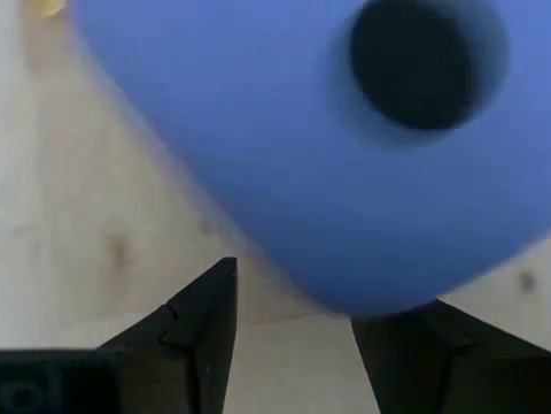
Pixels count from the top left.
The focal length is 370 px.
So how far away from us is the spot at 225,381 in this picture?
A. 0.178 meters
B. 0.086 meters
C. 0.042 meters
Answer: B
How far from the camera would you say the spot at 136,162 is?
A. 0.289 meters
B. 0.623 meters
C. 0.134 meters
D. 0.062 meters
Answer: C
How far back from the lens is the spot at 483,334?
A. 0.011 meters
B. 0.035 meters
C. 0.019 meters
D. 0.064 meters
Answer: D
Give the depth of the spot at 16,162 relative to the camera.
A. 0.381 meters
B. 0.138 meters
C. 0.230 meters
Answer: B
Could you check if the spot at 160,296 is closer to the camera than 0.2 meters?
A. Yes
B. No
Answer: A
